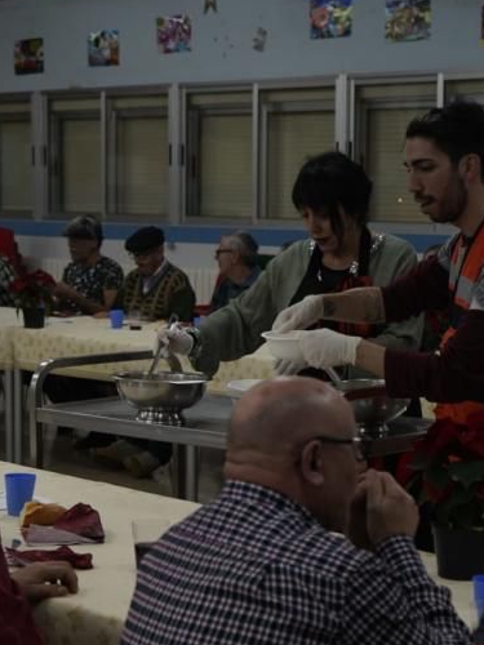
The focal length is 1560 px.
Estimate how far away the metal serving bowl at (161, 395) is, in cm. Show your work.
Endpoints: (115, 381), (207, 387)
Real size ≈ 24.6 cm
Apparent size = √((207 - 115)² + (387 - 381)²) = 92 px
Depth = focal length · real size / apparent size = 1560 · 24.6 / 92 = 417.1 cm
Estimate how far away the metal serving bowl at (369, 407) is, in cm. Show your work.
Endpoints: (347, 380), (377, 436)
Real size ≈ 15.5 cm
Apparent size = √((377 - 347)² + (436 - 380)²) = 64 px
Depth = focal length · real size / apparent size = 1560 · 15.5 / 64 = 377.8 cm
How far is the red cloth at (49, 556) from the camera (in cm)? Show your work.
Endpoints: (5, 553), (92, 559)
Real size ≈ 16.4 cm
Apparent size = √((92 - 5)² + (559 - 553)²) = 87 px
Depth = focal length · real size / apparent size = 1560 · 16.4 / 87 = 294.1 cm
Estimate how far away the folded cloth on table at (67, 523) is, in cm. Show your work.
Endpoints: (20, 523), (102, 523)
Real size ≈ 16.6 cm
Apparent size = 102 - 20 = 82 px
Depth = focal length · real size / apparent size = 1560 · 16.6 / 82 = 315.8 cm
